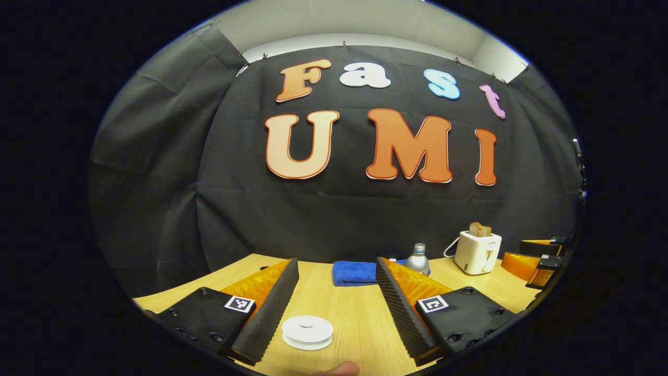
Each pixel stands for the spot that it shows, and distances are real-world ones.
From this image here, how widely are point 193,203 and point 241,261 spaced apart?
367 mm

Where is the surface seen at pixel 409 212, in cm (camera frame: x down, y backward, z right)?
(9.6, -59.3, 28.4)

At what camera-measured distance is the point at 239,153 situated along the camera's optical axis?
628 millimetres

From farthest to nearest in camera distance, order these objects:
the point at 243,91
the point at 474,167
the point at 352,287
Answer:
the point at 243,91
the point at 474,167
the point at 352,287

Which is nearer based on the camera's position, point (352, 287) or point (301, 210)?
point (352, 287)

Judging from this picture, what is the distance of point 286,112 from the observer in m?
0.631

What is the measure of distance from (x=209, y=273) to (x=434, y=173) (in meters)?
1.190

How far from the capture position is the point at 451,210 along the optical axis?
1.846ft

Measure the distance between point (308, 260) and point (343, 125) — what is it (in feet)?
2.132

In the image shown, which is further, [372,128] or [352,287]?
[372,128]

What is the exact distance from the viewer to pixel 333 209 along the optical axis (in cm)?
62.7

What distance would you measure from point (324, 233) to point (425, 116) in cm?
70.2

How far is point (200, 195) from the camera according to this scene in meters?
0.588

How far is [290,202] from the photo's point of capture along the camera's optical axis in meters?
0.641

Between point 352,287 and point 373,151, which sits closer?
point 352,287

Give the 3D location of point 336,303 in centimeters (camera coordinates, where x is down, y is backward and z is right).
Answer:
(33.2, -34.1, 0.4)

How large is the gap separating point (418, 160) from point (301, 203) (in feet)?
1.601

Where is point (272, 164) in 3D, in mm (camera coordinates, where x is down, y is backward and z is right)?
(-120, -635, -256)

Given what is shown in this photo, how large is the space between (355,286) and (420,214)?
38.6cm

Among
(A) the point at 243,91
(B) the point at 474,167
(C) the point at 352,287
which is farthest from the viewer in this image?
(A) the point at 243,91

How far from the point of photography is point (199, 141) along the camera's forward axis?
0.541 meters

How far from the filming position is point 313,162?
628mm

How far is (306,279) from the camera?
487 millimetres
